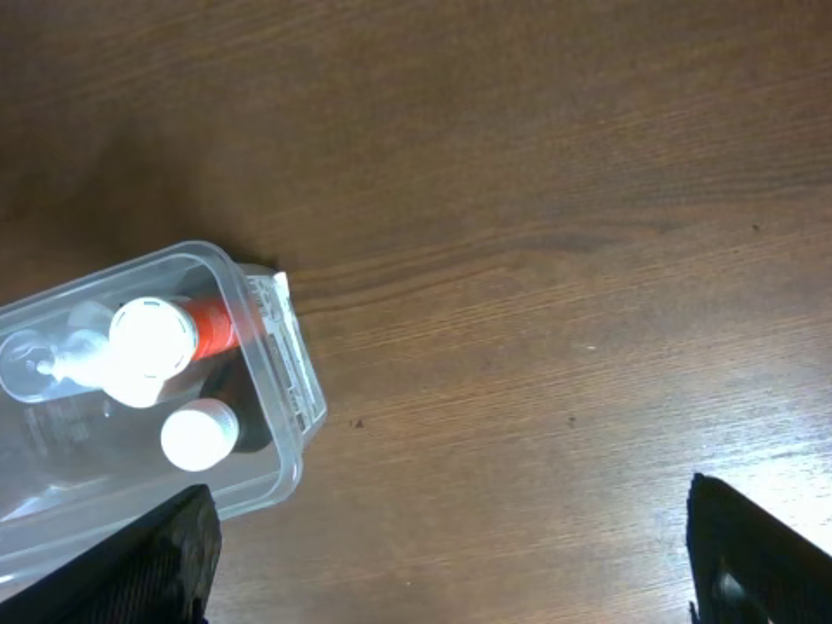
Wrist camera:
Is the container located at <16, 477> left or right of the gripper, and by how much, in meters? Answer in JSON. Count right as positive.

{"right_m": -0.294}

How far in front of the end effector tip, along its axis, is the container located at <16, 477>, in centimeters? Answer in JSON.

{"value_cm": 23.5}

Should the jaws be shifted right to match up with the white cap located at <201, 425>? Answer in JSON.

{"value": false}

